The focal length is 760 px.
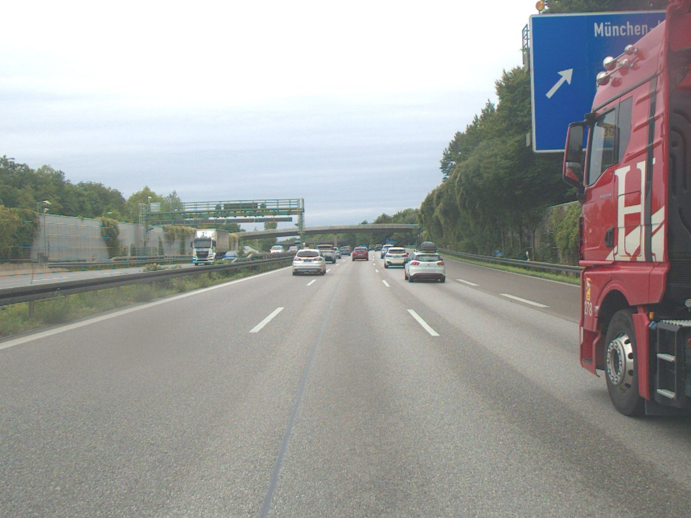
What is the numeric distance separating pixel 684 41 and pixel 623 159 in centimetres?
153

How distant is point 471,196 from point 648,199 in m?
68.7

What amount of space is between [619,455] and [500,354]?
215 inches

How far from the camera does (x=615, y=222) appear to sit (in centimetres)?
764

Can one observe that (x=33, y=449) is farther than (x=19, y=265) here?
No

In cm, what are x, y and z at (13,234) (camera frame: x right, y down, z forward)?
(-2581, -179, 5930)

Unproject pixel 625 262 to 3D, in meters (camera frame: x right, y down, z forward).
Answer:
(2.73, 0.03, 7.33)

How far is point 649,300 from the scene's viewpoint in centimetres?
680

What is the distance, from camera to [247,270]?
144 ft

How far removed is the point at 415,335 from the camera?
1368 centimetres

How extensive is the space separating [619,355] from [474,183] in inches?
2433

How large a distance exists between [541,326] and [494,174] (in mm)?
41875

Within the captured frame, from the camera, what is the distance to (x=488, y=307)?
20212 mm

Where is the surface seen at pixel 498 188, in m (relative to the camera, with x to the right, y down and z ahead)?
(12.05, -5.32, 59.17)

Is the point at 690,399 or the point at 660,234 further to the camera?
the point at 660,234

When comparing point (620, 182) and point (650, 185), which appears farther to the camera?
point (620, 182)

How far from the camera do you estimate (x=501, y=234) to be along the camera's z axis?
72.1 meters

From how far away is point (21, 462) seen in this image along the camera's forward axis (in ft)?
18.0

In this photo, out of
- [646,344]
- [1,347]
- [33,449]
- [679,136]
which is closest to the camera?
[33,449]

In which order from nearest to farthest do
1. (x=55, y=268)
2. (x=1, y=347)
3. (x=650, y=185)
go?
(x=650, y=185) → (x=1, y=347) → (x=55, y=268)

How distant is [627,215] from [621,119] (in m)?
0.88

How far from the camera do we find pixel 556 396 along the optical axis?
26.6ft

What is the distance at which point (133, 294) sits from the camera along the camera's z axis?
21.4 metres
